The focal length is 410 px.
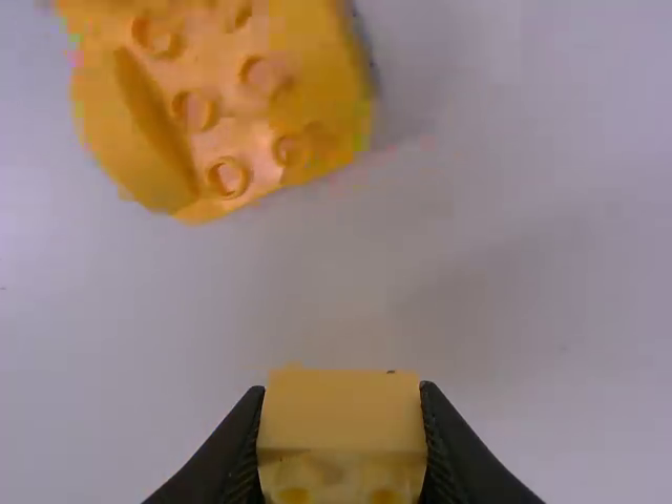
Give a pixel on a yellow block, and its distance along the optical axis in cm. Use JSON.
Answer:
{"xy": [340, 415], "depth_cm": 8.1}

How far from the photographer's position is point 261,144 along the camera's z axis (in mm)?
88

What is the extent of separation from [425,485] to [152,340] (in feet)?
0.305

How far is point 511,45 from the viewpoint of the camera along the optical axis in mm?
103

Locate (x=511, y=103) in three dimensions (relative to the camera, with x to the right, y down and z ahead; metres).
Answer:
(0.046, -0.040, 0.107)

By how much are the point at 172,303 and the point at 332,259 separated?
0.051m

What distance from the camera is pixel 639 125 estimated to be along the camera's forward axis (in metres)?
0.109

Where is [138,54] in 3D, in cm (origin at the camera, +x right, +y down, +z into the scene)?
(-4.0, -4.1, 8.2)

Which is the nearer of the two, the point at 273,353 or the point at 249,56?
the point at 249,56

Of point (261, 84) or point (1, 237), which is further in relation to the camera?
point (1, 237)

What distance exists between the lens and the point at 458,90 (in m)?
0.106

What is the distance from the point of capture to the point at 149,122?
8.2cm

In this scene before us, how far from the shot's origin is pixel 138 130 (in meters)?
0.078

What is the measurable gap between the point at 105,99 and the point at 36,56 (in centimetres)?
4.8

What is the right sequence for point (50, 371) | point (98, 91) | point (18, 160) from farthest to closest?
point (50, 371) > point (18, 160) > point (98, 91)

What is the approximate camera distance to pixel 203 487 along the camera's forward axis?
0.182 feet

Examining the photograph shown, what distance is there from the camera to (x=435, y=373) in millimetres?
133

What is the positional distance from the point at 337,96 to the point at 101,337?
0.105 metres
